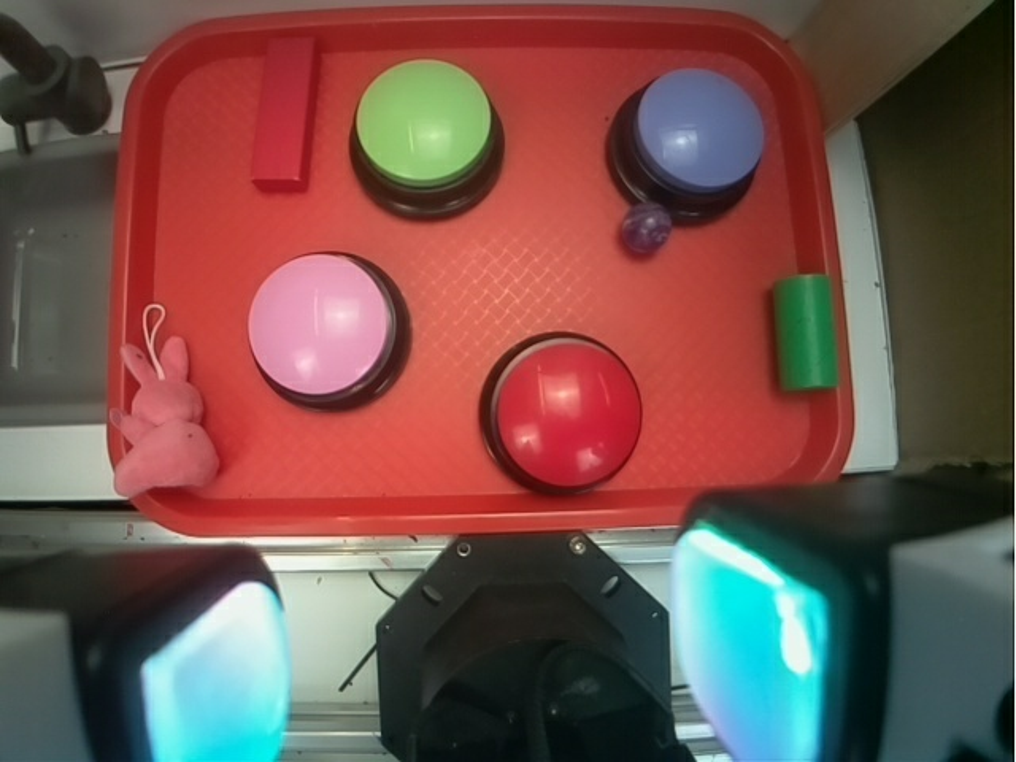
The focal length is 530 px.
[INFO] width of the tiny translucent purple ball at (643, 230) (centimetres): 2.9
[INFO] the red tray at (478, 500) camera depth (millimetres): 291
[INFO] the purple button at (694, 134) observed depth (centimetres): 27.2
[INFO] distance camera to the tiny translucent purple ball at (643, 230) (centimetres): 28.3
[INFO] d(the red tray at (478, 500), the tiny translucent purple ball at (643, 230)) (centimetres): 17.4
